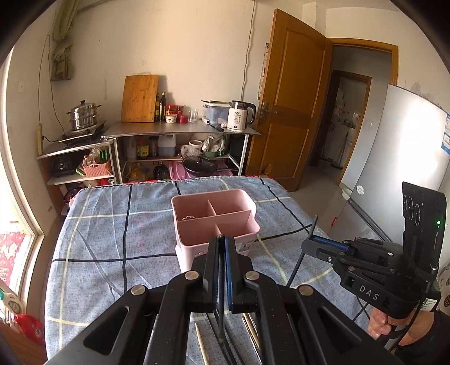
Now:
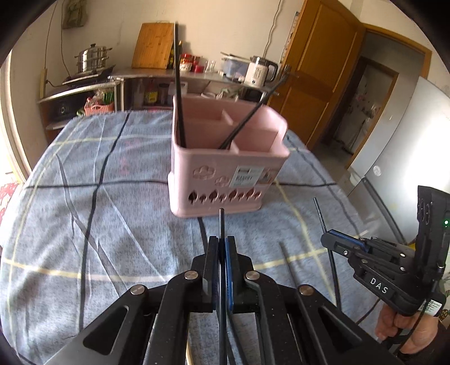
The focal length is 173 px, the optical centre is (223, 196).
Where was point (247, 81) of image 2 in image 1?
[230, 127]
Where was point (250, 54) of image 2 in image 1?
[228, 97]
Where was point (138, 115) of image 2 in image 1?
[139, 188]
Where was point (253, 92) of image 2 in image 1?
[237, 135]
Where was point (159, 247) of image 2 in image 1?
hidden
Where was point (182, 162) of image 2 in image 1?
[186, 252]
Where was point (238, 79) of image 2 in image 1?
[221, 125]
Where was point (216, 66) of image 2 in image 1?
[199, 113]
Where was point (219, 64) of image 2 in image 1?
[202, 110]
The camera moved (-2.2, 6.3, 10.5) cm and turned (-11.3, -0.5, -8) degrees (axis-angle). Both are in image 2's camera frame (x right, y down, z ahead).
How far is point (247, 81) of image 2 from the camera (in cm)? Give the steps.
Match in image 1: (230, 127)
Lens distortion: too large to triangulate
Depth by eye ≈ 102.5 cm
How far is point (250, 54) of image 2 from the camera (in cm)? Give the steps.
Match in image 1: (228, 97)
Lens distortion: too large to triangulate
Depth by eye ≈ 115.6 cm
